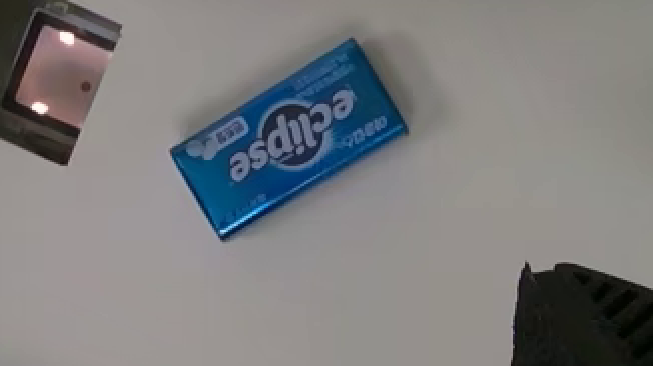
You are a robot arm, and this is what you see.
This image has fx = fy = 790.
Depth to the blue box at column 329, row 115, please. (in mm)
274 mm

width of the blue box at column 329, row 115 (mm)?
37 mm

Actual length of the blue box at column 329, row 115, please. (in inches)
2.9 in

